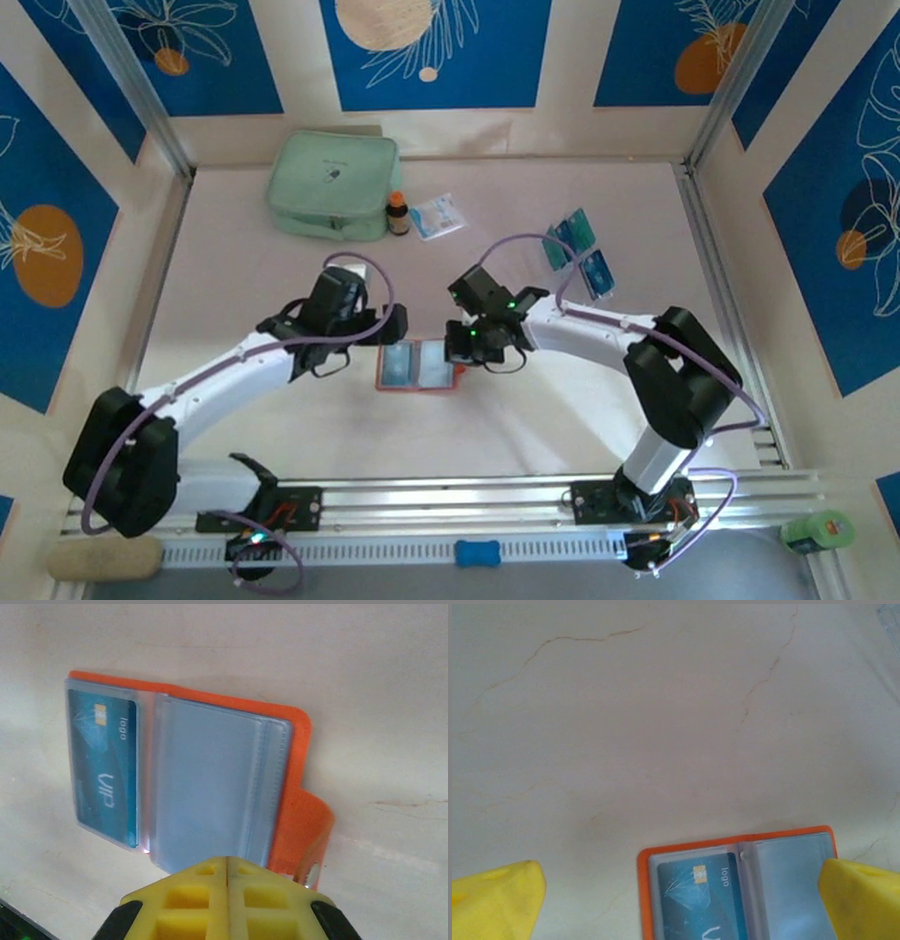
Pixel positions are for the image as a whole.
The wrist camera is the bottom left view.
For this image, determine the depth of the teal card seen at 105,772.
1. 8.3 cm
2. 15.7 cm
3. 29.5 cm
2
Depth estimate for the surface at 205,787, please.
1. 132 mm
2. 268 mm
1
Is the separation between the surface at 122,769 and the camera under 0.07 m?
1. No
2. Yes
1
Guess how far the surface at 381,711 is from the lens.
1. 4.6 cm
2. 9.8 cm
2
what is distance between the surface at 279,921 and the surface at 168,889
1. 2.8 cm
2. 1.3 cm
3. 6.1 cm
1
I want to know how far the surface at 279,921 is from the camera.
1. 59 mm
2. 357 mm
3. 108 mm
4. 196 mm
1
